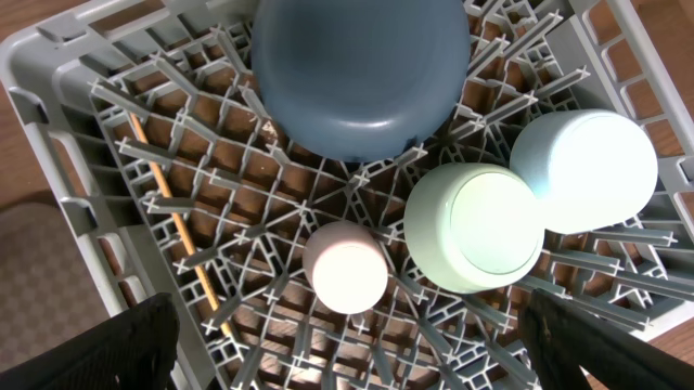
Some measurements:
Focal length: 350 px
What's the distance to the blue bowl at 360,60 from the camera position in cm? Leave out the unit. 28.0
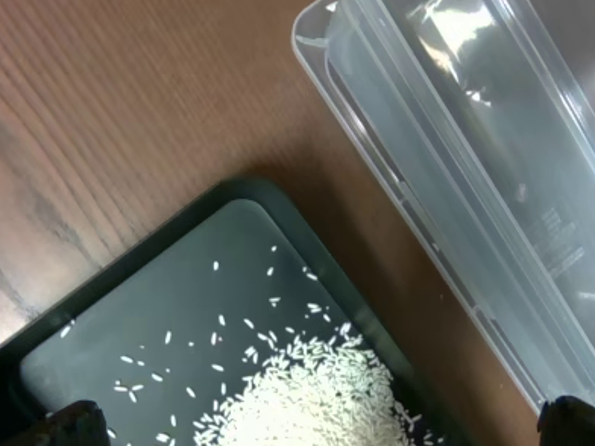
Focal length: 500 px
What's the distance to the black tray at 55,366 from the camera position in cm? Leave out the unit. 26.2
